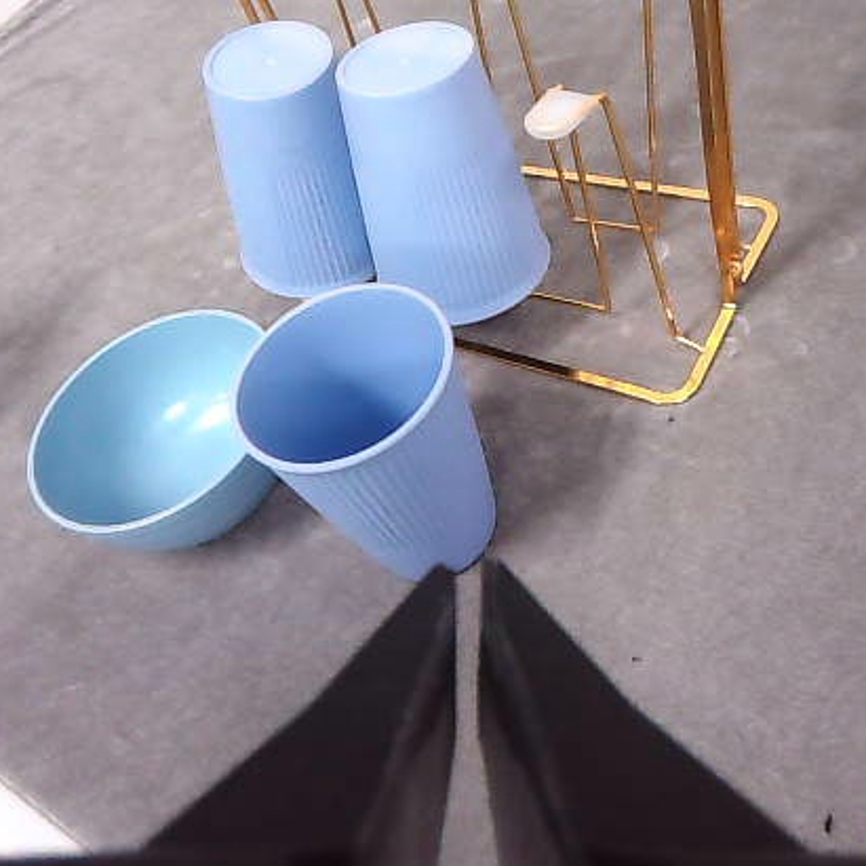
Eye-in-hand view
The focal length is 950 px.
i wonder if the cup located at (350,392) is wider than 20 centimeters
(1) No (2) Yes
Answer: 1
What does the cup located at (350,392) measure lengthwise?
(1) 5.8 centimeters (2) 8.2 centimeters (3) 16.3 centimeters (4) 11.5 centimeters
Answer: 4
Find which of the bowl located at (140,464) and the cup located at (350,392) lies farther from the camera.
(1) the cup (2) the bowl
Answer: 2
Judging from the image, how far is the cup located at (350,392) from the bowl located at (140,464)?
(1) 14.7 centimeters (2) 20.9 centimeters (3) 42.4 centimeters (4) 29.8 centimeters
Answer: 1
